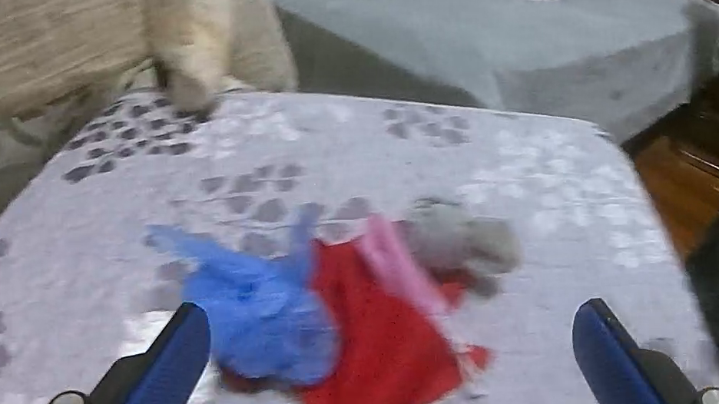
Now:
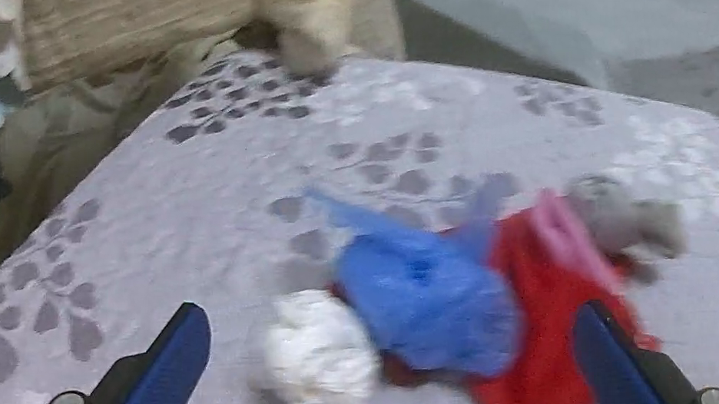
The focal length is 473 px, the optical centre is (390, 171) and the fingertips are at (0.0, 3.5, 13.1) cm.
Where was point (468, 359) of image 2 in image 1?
[288, 370]
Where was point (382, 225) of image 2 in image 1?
[215, 254]
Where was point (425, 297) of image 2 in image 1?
[243, 316]
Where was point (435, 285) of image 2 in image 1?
[253, 305]
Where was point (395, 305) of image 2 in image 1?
[220, 323]
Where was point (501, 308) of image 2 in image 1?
[317, 324]
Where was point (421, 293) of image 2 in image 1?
[241, 312]
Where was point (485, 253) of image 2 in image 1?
[306, 276]
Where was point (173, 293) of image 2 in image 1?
[62, 319]
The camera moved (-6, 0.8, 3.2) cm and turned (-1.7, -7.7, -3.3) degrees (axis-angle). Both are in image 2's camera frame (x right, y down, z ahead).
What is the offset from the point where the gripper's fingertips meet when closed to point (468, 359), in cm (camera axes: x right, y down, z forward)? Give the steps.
In image 1: (288, 370)
Lens distortion: too large to triangulate
Estimated depth ≈ 19.2 cm
Right of the camera ≈ 3.4 cm
Down from the camera ≈ 8.2 cm
From the fingertips = (right, down, depth) - fingertips = (3.4, 8.2, 19.2) - (0.0, 3.5, 13.1) = (3.4, 4.7, 6.1) cm
Between the fingers? no
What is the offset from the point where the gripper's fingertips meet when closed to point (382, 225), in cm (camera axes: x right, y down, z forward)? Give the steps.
In image 1: (215, 254)
Lens distortion: too large to triangulate
Estimated depth ≈ 22.3 cm
Right of the camera = (x - centre x) × depth / focal length = (382 - 390) × 22.3 / 473 = -0.4 cm
Down from the camera = (y - centre y) × depth / focal length = (225 - 171) × 22.3 / 473 = 2.5 cm
From the fingertips = (right, down, depth) - fingertips = (-0.4, 2.5, 22.3) - (0.0, 3.5, 13.1) = (-0.4, -1.0, 9.2) cm
Between the fingers? no
